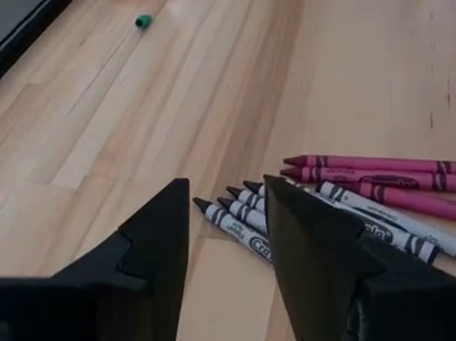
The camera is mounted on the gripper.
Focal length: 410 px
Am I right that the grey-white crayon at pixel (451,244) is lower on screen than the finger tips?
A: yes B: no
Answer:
A
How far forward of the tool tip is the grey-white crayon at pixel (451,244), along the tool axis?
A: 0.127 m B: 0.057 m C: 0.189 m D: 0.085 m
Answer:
B
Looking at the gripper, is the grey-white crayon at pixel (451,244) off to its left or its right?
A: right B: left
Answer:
A
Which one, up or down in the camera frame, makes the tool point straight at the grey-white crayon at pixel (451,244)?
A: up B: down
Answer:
B
